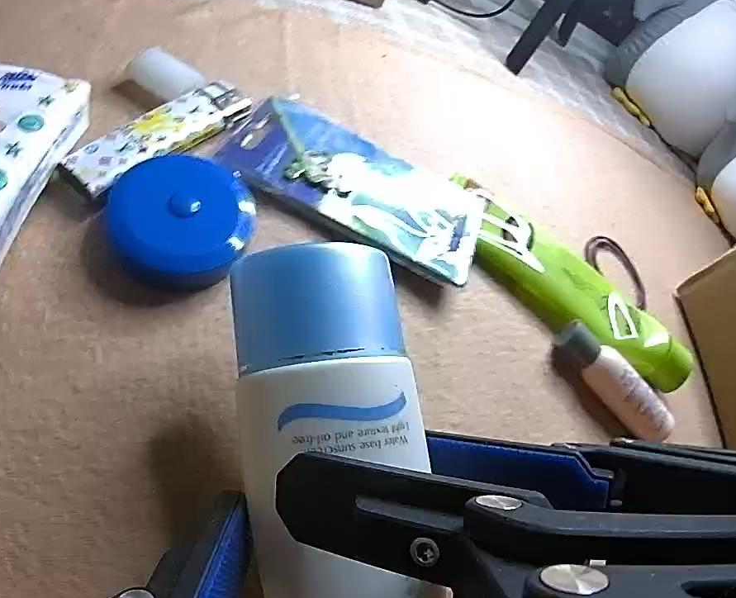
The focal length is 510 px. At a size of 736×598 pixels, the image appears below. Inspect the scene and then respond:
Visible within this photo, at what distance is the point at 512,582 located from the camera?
0.198ft

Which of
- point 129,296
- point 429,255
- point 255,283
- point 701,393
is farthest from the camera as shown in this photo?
point 701,393

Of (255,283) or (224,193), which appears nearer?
(255,283)

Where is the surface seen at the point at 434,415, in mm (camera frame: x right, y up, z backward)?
(26, -45, -193)

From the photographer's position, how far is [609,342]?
0.800ft

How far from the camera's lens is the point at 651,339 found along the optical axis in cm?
25.2

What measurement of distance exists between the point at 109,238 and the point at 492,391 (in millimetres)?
164

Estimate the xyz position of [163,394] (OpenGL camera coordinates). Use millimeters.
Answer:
(-65, -29, -152)

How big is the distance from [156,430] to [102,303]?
0.049 m

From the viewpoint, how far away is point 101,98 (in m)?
0.201

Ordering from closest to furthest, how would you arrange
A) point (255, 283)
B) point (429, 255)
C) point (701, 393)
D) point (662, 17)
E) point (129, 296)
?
point (255, 283) → point (129, 296) → point (429, 255) → point (701, 393) → point (662, 17)

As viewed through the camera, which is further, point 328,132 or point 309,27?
point 309,27

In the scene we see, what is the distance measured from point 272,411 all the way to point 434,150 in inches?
8.41

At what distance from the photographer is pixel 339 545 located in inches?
3.50

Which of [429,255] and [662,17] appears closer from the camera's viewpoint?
[429,255]

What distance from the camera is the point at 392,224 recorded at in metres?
0.223

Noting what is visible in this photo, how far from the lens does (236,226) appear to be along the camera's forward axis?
179 millimetres

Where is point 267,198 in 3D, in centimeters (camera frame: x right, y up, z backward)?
(-4.2, 4.3, -21.1)

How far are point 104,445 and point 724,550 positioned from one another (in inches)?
6.19

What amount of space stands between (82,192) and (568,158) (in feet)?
1.089

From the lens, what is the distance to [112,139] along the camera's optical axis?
0.181 m

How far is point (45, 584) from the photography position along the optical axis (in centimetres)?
10.6

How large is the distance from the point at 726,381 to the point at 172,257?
352mm
